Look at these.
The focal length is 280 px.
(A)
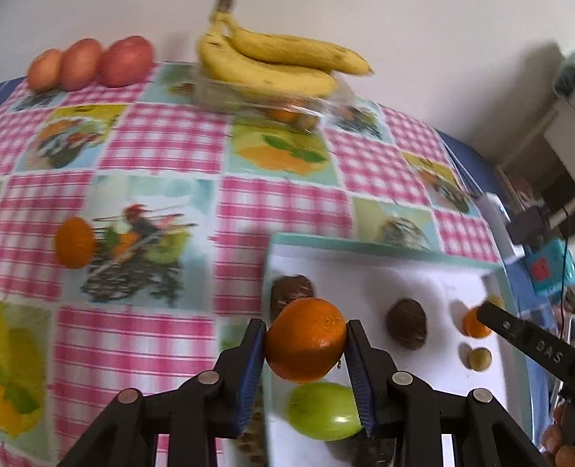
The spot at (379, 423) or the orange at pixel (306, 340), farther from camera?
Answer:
orange at pixel (306, 340)
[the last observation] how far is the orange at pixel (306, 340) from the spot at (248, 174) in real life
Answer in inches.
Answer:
7.3
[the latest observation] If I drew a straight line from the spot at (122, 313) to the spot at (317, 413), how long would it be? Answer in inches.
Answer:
5.7
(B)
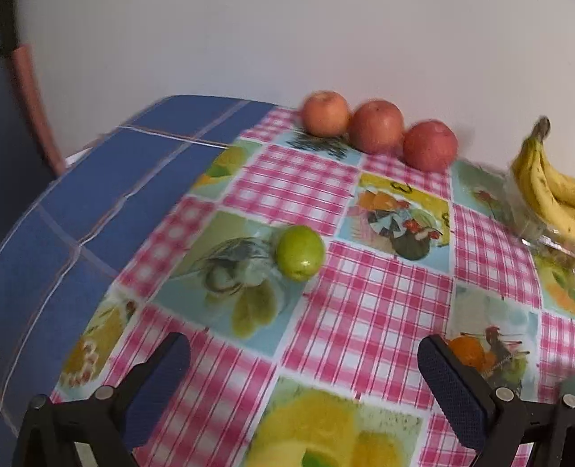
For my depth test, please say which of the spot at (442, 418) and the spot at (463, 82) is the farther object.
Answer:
spot at (463, 82)
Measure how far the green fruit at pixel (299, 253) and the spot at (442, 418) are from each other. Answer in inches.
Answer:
6.9
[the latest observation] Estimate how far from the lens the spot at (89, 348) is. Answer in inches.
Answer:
7.0
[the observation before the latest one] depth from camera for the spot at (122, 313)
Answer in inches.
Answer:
6.4
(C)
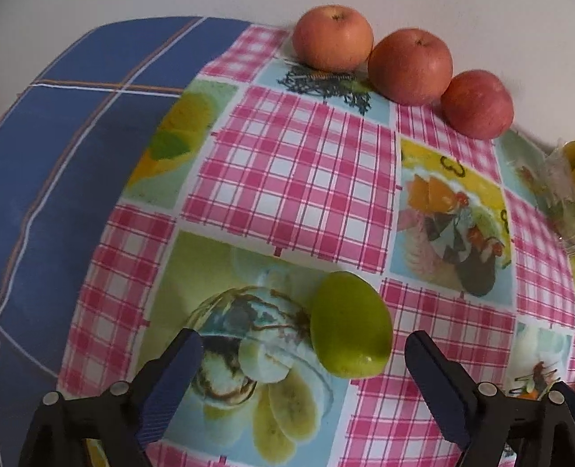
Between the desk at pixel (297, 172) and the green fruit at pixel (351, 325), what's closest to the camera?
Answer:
green fruit
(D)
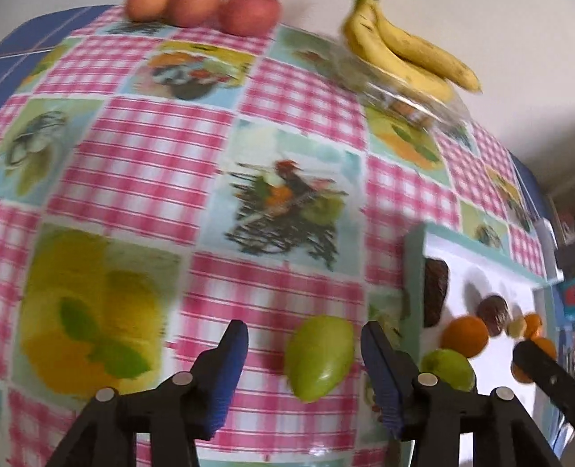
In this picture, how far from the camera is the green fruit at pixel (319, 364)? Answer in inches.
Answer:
5.1
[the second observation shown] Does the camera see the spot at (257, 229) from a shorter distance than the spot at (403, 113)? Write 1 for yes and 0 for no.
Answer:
1
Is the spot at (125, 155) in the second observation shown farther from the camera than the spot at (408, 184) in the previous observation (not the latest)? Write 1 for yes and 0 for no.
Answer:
1
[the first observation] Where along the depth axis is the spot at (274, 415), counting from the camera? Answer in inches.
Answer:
6.0
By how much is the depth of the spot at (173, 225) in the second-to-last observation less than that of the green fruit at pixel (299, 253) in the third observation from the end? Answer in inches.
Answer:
2.3
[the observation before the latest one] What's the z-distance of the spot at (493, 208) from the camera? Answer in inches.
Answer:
7.3
